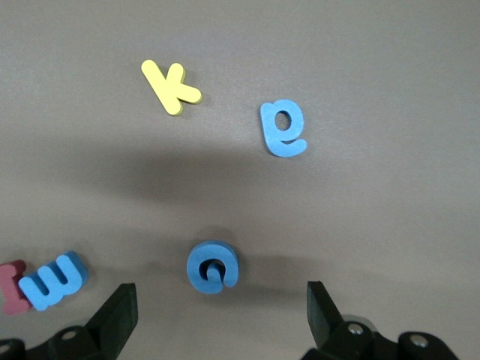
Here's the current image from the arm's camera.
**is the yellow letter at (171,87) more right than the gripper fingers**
no

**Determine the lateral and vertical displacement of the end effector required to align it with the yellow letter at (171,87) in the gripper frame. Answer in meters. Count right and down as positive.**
-0.029, -0.112

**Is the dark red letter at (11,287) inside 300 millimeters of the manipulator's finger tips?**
yes

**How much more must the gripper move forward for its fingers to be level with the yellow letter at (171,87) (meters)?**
0.013

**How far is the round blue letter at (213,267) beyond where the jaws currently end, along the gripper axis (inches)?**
0.6

